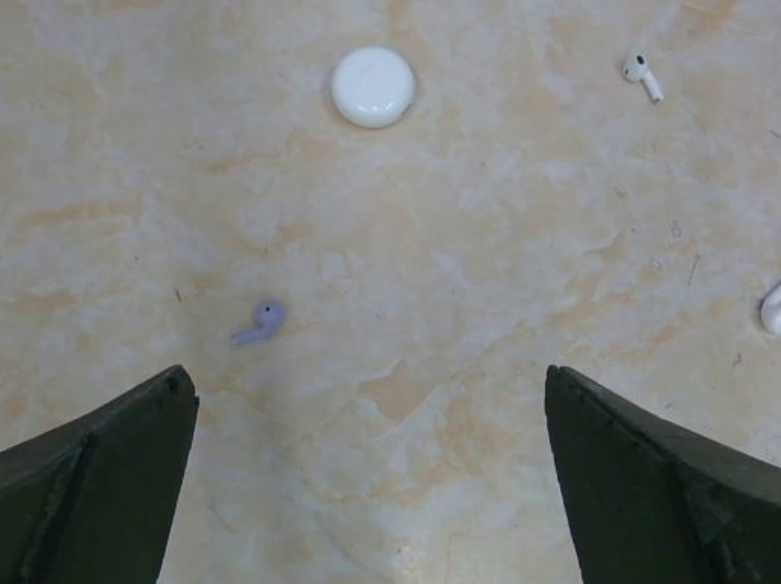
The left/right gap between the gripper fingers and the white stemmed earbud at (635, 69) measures 15.9 cm right.
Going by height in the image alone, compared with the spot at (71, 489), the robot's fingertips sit higher.
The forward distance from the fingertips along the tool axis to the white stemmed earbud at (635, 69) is 26.0 cm.
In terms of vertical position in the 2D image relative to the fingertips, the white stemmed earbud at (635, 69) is further up.
